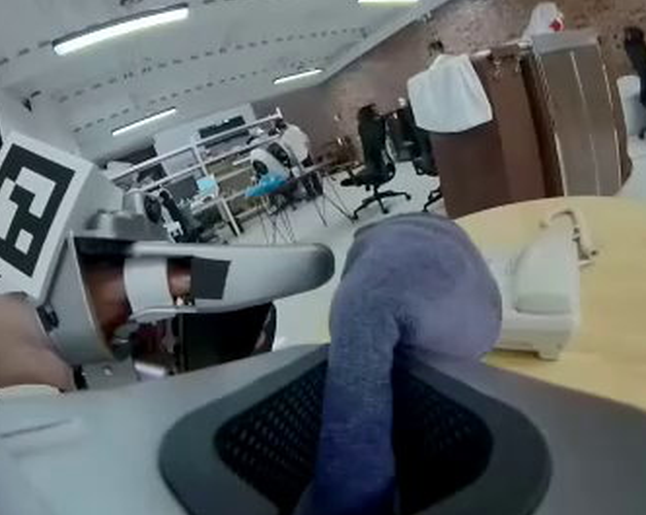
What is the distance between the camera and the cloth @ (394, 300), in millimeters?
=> About 101 millimeters
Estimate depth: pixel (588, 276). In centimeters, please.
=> About 26.9 centimeters
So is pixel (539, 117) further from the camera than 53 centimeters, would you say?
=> Yes
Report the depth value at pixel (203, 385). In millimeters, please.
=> About 76 millimeters
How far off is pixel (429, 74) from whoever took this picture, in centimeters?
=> About 85.6 centimeters
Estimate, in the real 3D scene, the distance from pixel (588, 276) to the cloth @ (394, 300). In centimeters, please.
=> About 33.1 centimeters
